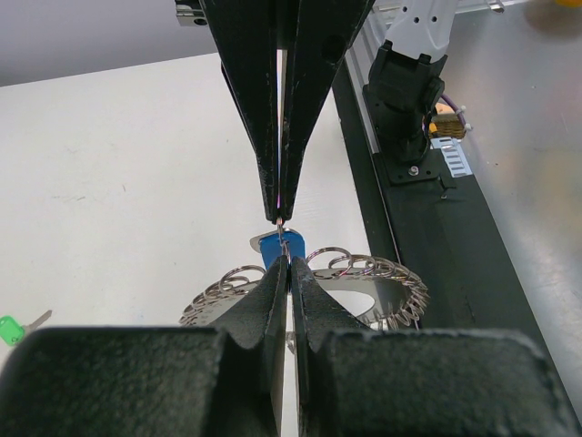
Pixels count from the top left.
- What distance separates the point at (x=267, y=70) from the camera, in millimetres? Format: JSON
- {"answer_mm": 118}
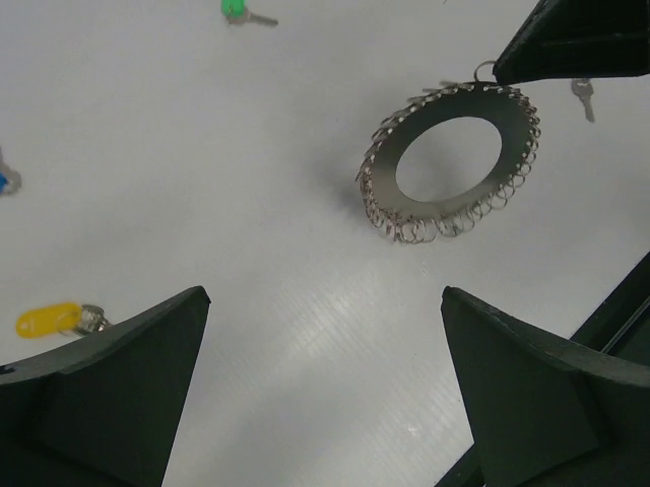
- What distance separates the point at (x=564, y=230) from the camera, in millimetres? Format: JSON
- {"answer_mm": 390}
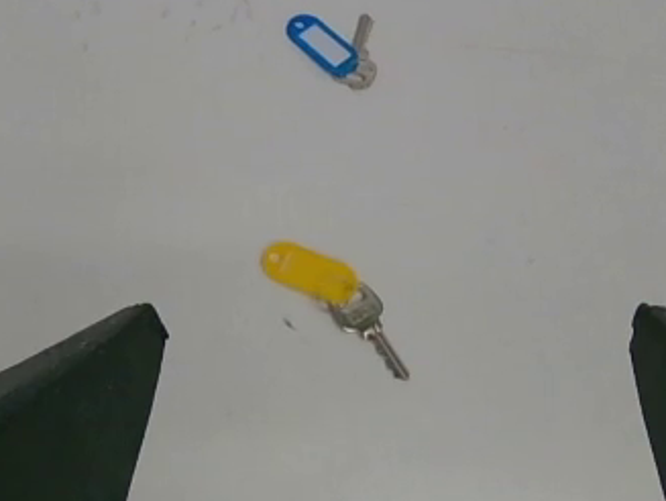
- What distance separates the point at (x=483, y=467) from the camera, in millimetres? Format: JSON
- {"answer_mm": 373}
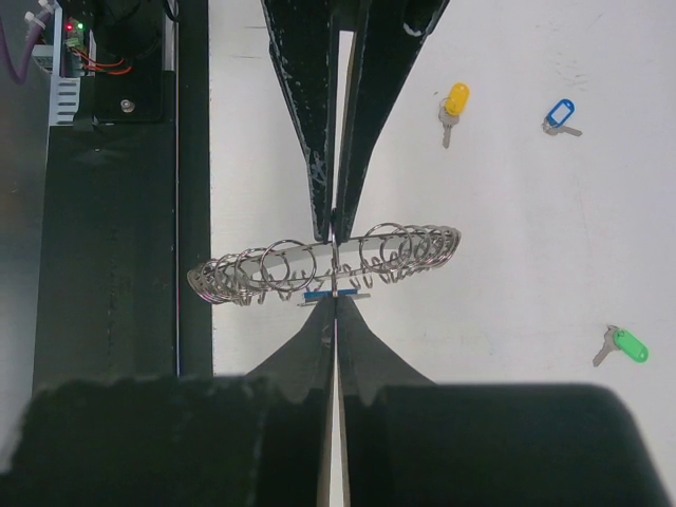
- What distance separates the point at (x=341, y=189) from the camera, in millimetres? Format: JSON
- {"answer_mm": 136}
